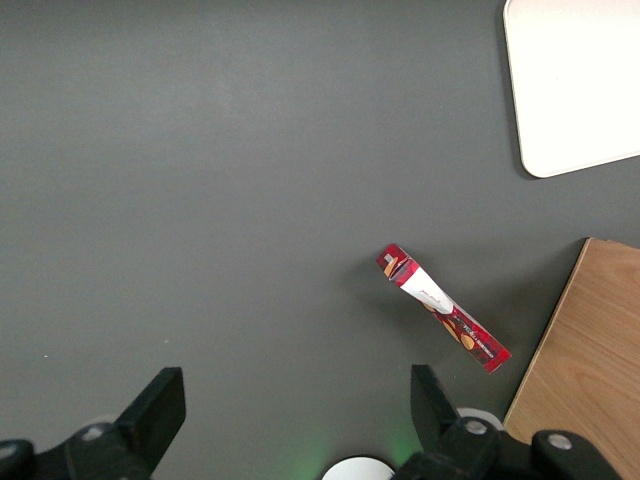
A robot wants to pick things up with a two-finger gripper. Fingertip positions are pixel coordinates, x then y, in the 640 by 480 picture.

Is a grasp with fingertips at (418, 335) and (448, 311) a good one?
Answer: No

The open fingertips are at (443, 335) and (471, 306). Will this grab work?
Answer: Yes

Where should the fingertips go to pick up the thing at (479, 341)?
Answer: [[431, 323], [460, 296]]

